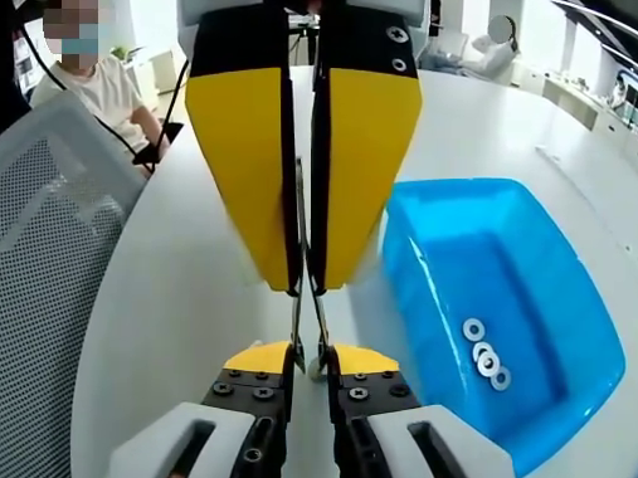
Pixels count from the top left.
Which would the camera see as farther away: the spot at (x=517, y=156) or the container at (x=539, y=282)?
the spot at (x=517, y=156)
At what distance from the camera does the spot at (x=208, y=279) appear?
17.0cm
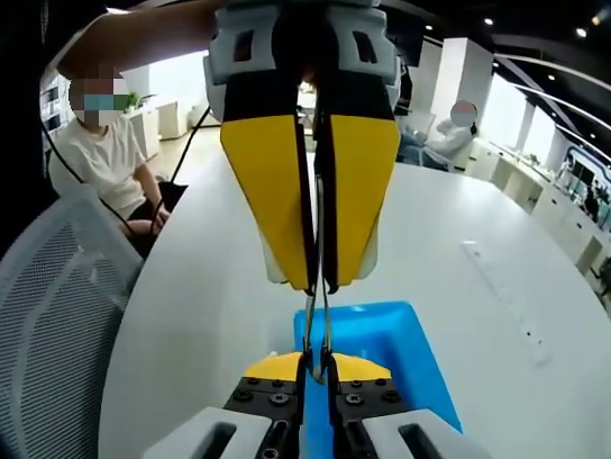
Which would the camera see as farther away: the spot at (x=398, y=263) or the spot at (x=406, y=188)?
the spot at (x=406, y=188)
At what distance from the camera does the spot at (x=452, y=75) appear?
274.1cm
